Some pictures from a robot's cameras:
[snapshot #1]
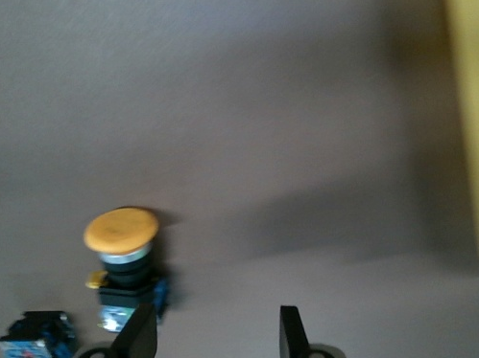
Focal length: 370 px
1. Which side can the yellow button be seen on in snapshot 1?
Left.
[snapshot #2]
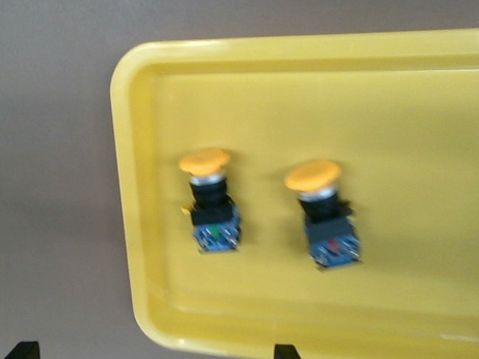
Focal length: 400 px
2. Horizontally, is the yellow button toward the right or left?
Right.
